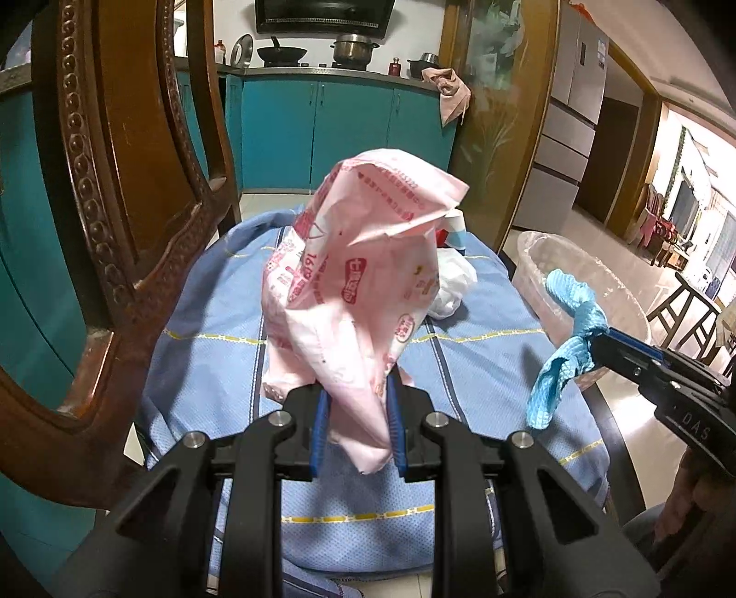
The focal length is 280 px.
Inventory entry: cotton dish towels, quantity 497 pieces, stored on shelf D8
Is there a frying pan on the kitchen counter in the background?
Yes, there is.
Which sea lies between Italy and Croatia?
The Adriatic Sea lies between Italy and Croatia.
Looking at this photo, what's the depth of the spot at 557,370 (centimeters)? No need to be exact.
12
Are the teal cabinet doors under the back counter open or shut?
They are shut.
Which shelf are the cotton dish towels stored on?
The cotton dish towels are stored on shelf D8.
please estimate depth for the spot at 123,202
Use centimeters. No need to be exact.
13
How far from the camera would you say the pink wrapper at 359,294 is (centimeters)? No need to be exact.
10
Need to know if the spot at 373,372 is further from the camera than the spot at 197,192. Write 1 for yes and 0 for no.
0
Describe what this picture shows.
A black gripper holds up a crumpled pink plastic bag with red printing over a blue cloth, with a carved wooden chair, a second gripper and a kitchen around it.
